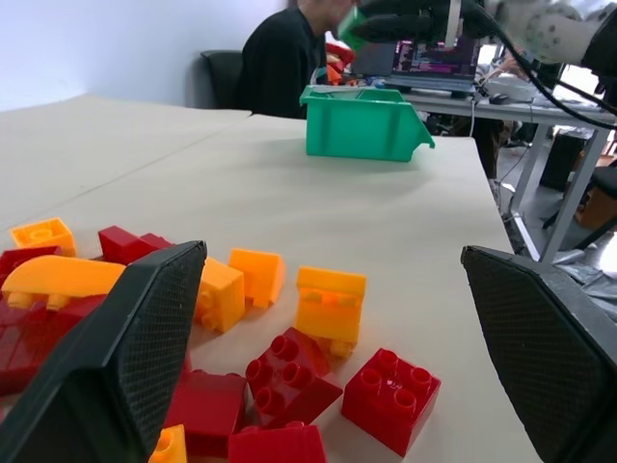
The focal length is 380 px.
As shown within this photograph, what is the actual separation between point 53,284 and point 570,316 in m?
0.22

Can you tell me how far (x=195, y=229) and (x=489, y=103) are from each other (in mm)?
1135

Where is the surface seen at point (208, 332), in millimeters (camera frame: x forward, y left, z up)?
(223, 58, -58)

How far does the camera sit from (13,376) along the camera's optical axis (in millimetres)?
166

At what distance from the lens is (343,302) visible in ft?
0.67

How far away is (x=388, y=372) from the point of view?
6.99 inches

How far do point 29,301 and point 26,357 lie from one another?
0.04m

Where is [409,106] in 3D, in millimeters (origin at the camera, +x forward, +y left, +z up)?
(490, -131, 164)

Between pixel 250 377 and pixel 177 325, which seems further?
pixel 250 377

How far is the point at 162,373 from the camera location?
0.07m

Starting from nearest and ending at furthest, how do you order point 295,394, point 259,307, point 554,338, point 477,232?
1. point 554,338
2. point 295,394
3. point 259,307
4. point 477,232

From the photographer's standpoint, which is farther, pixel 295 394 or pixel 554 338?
pixel 295 394

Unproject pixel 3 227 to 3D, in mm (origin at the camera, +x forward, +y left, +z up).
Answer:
(311, 253, 5)

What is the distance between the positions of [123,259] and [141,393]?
0.20 metres

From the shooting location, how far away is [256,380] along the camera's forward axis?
17.3cm

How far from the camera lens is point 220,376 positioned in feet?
0.58

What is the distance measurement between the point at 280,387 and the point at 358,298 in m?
0.06

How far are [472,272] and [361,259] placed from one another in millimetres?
205

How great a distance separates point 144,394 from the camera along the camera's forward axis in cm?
6.5

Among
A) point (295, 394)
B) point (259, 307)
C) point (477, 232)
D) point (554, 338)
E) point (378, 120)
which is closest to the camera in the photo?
point (554, 338)

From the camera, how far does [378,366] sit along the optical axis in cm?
18.0

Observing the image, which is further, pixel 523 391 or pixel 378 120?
pixel 378 120

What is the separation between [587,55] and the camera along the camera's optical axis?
0.35 m
